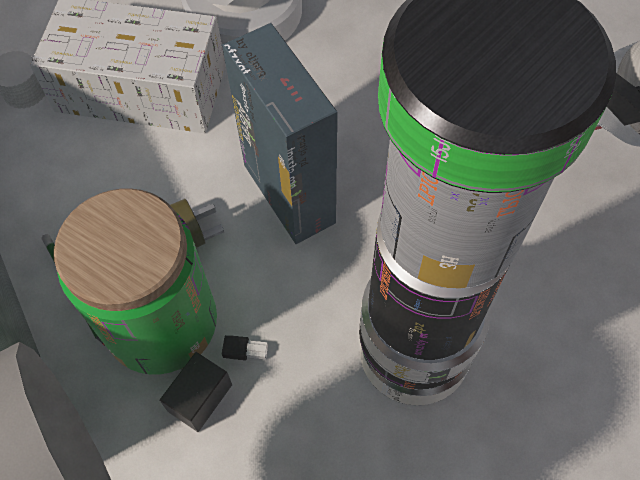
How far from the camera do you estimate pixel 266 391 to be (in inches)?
23.32

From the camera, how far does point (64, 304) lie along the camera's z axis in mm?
627

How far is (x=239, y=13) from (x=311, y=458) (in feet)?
1.327

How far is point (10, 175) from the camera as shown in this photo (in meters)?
0.683

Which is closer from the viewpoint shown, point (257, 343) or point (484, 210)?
point (484, 210)

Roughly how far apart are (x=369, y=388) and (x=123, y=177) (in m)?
0.283

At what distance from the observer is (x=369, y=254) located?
64.4cm

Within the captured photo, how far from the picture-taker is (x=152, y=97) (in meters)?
0.664

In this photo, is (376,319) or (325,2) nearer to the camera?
(376,319)

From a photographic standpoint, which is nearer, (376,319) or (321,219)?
(376,319)

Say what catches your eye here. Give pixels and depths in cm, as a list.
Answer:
- plug (243, 348): 59.5 cm
- box (131, 64): 65.2 cm

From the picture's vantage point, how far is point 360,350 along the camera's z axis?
23.27 inches

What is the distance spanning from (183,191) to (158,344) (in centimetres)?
17.6

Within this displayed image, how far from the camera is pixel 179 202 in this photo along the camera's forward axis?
0.631 meters

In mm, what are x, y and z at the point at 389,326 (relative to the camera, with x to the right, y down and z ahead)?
(42, 52, 466)

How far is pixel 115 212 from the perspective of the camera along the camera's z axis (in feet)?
1.650

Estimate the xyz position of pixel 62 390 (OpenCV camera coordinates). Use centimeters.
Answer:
(-12.2, 7.1, 36.7)

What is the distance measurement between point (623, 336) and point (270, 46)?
0.351 meters
